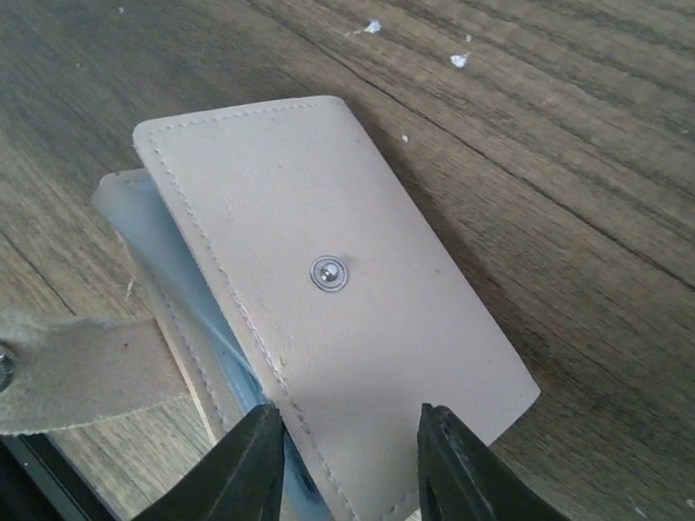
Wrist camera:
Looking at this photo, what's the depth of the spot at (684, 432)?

121 millimetres

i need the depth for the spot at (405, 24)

156 millimetres

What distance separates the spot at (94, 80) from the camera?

191 millimetres

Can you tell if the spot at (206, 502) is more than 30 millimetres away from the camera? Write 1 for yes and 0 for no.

1

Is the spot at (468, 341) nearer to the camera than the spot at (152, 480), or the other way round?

the spot at (468, 341)

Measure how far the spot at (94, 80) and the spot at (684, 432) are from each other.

241 millimetres

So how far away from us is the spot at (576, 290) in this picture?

133 millimetres

